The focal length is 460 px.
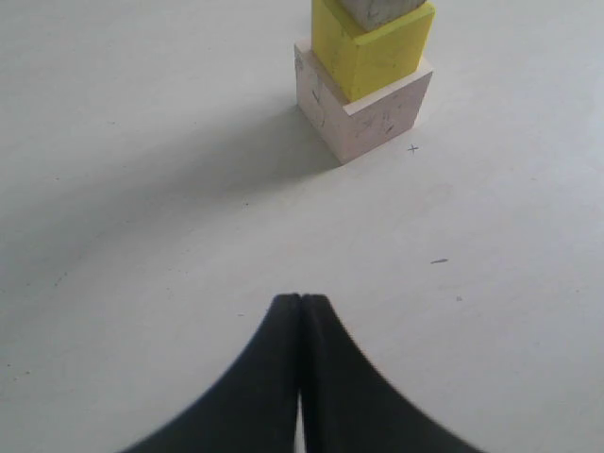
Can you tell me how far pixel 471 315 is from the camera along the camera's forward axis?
1.171 ft

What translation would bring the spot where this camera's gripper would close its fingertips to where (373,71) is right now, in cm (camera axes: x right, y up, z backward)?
(4.9, 12.5, -20.4)

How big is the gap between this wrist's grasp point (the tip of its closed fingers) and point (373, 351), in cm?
24.7

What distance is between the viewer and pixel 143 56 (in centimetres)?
47.2

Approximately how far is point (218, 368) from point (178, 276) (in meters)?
0.080

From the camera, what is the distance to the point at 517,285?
366 mm

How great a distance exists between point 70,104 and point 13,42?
10.8 cm

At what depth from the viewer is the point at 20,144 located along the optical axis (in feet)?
1.413

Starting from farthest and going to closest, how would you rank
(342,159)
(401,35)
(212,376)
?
(342,159)
(212,376)
(401,35)

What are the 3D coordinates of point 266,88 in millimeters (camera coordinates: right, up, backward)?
(-33, 114, -452)

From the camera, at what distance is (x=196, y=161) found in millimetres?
420

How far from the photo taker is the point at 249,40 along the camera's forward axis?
0.478 m

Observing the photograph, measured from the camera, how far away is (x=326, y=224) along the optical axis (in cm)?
39.1

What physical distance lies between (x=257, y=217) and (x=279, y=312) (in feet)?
0.968

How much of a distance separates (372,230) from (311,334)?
299mm

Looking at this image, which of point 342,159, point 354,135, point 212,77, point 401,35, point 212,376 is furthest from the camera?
point 212,77

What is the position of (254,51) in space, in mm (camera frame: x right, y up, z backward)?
(-46, 156, -472)

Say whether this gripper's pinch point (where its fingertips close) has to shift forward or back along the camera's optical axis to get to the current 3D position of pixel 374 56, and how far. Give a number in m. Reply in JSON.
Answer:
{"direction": "forward", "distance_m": 0.191}

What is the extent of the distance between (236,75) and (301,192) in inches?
5.64

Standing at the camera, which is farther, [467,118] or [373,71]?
[467,118]

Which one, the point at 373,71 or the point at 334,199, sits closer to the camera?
the point at 373,71

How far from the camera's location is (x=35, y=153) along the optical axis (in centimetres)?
42.7

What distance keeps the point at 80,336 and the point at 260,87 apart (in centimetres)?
26.8

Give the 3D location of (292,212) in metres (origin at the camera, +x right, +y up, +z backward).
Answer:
(-0.007, -0.006, -0.397)

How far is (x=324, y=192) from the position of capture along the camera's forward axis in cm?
40.4

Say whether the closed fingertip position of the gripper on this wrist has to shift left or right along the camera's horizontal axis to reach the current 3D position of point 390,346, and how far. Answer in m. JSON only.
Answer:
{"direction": "right", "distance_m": 0.066}

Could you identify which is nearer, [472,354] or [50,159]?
[472,354]
